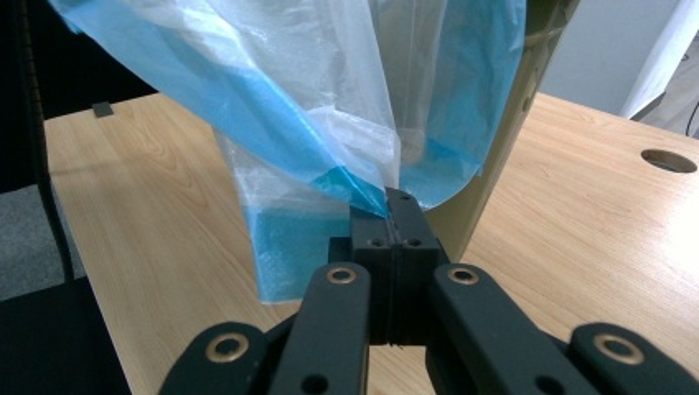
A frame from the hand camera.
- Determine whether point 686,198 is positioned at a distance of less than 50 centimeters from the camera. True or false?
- True.
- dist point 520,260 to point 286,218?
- I'd say 21.7 centimeters.
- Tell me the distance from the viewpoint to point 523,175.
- The camera is 36.4 centimeters from point 523,175.
